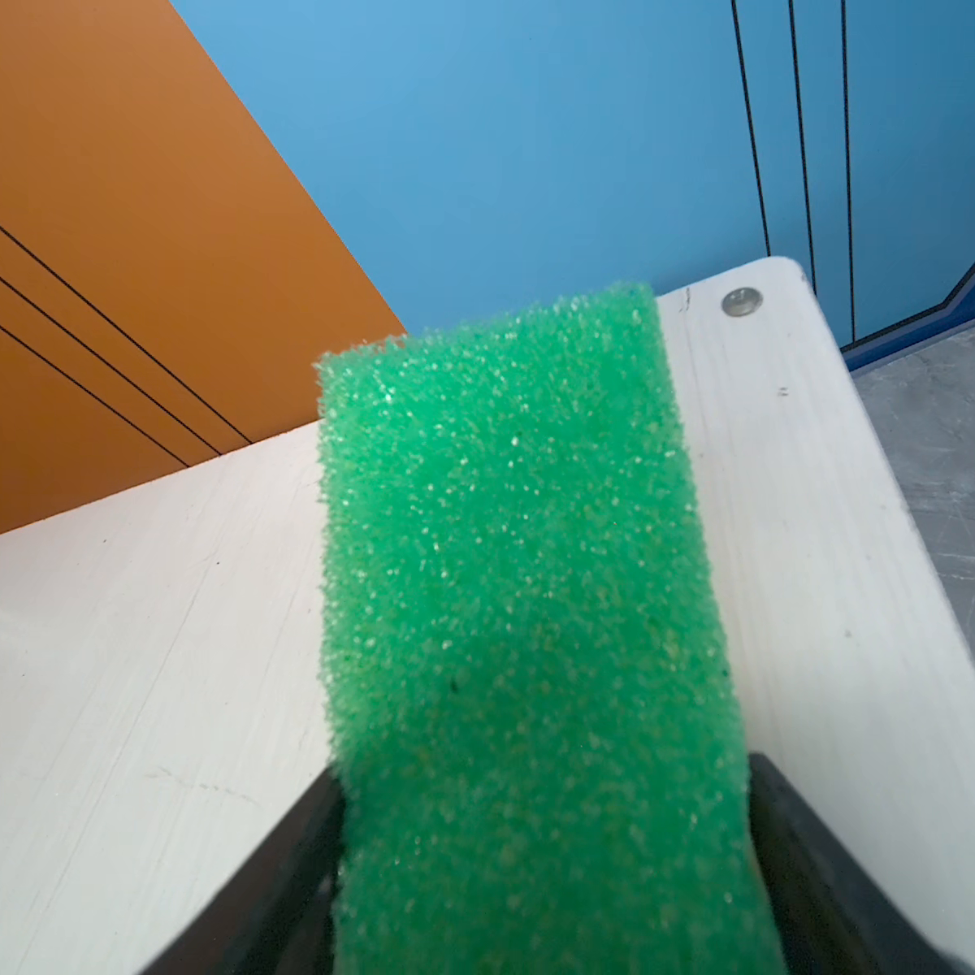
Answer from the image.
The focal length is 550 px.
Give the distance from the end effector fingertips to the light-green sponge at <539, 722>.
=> The fingertips are 1.6 cm from the light-green sponge at <539, 722>.
